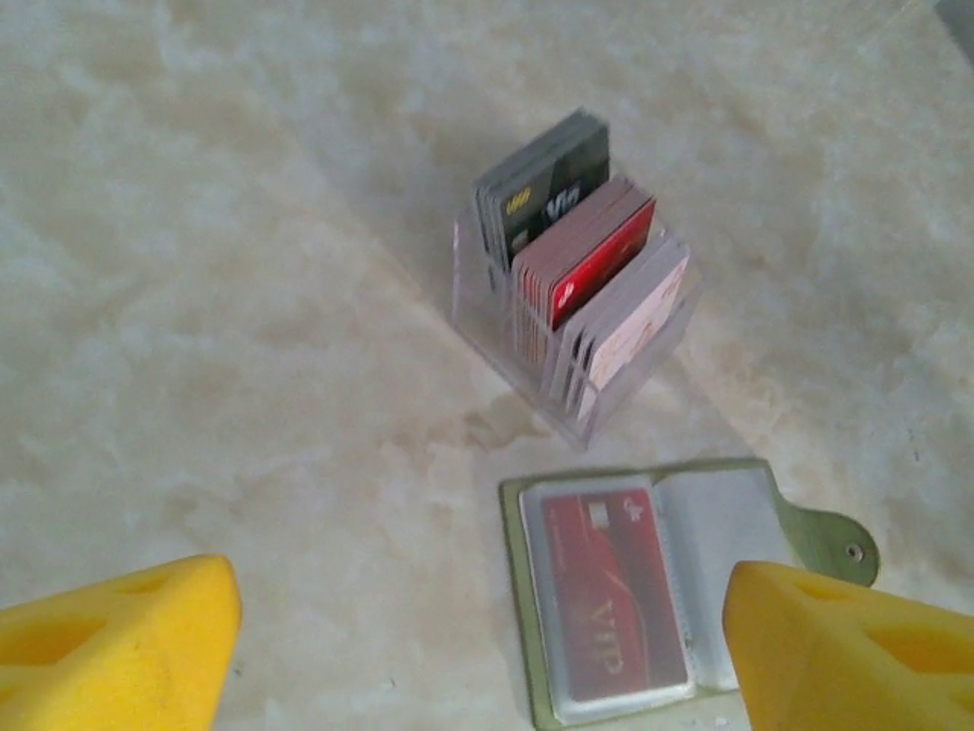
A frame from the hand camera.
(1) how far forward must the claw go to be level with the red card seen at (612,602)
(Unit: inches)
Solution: It's 4.9in.
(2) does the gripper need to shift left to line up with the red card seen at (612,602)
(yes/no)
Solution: no
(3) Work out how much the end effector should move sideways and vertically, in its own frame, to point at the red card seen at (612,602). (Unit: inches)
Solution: You'd move 2.3in to the right and 5.4in down.
